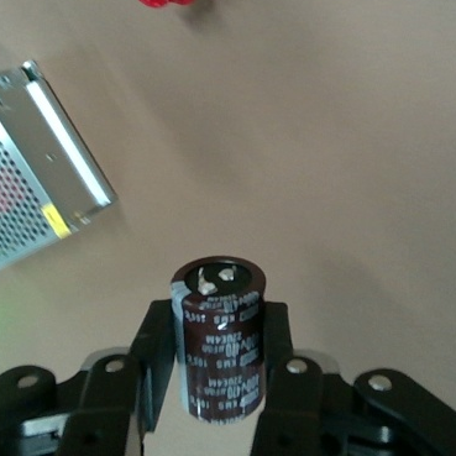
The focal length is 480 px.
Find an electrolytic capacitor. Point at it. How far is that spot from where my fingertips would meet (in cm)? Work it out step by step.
Where the fingertips would meet: pixel (217, 345), depth ≈ 16.4 cm
Electrolytic capacitor: pixel (218, 340), depth ≈ 14.6 cm
Ahead = object depth − fingertip depth = 14.6 − 16.4 = -1.8 cm
Right of the fingertips ≈ 0.1 cm
Down from the fingertips ≈ -0.9 cm
Straight-line distance = √(ahead² + right² + down²) = √((-1.8)² + 0.1² + (-0.9)²) = 2.0 cm
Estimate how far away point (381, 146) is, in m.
0.220
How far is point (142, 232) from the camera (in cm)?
29.5
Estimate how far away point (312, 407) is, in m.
0.099
